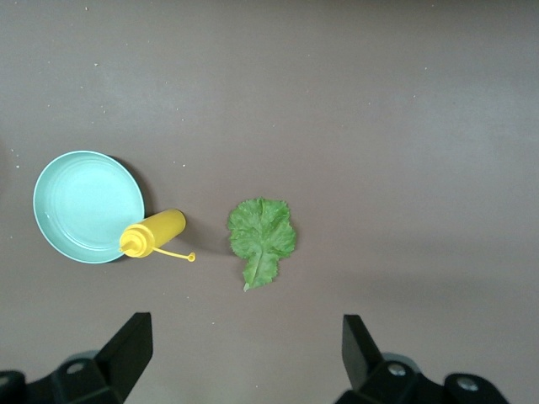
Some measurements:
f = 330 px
Do you know how wide the green lettuce leaf is? Reply in plain English.
Answer:
From the image, the width of the green lettuce leaf is estimated at 4.3 in.
need distance the mint-green plate located at (x=87, y=197) to the green lettuce leaf located at (x=263, y=235)
Reply in plain English.
Answer:
From the mint-green plate located at (x=87, y=197) to the green lettuce leaf located at (x=263, y=235) it is 12.7 in.
